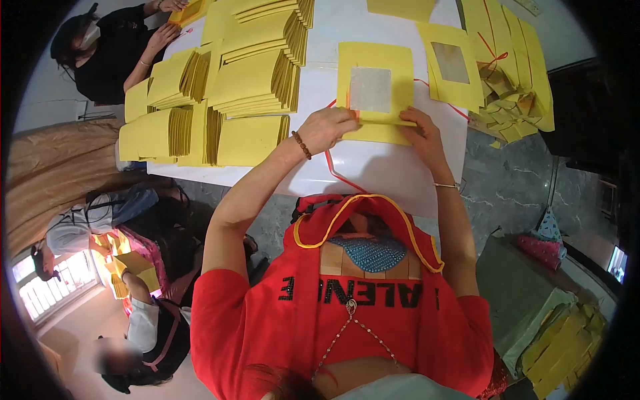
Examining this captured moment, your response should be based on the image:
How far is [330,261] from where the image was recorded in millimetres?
211

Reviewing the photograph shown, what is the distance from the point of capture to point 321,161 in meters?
0.49

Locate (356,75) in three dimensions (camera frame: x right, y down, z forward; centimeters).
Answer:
(7.5, -26.2, 36.0)

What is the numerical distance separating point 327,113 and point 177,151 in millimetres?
353

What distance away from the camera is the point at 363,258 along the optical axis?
215 millimetres

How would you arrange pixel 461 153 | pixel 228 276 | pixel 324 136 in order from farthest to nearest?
pixel 461 153, pixel 324 136, pixel 228 276

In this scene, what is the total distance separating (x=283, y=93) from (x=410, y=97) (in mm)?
261

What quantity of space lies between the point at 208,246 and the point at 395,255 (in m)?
0.27

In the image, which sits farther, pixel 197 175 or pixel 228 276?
pixel 197 175

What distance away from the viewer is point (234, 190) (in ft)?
1.06

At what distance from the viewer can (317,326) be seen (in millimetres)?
162

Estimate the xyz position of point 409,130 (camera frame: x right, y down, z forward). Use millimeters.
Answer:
(169, -137, 345)

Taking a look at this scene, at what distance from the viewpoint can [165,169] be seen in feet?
1.79

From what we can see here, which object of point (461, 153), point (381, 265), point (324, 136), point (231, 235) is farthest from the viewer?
point (461, 153)

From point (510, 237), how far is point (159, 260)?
8.449 feet

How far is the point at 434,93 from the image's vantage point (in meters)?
0.36

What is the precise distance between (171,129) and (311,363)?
49.4 centimetres

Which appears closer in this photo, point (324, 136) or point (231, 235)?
point (231, 235)

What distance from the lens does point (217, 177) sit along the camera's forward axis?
0.50 meters

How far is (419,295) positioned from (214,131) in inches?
20.67

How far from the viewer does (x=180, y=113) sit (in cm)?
36.4

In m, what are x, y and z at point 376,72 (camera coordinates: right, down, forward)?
(0.115, -0.268, 0.350)

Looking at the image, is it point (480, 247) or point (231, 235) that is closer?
point (231, 235)
